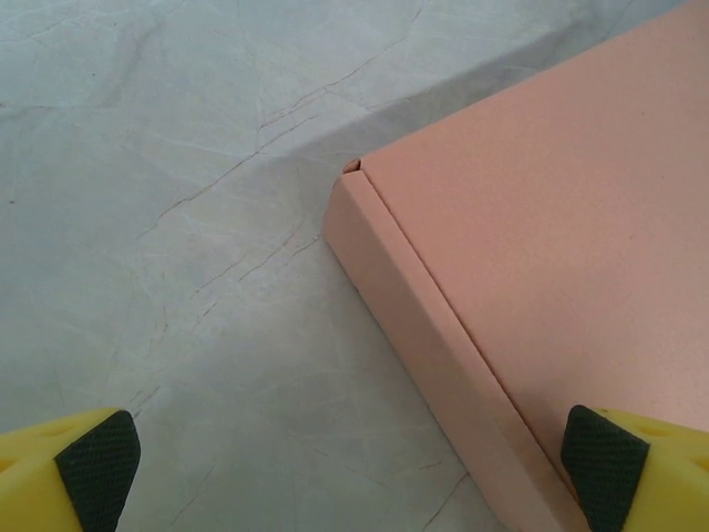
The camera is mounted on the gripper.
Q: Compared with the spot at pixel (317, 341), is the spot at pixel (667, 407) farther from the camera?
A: Nope
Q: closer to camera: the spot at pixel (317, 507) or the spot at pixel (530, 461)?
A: The spot at pixel (530, 461)
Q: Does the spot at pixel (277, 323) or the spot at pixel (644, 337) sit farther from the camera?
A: The spot at pixel (277, 323)
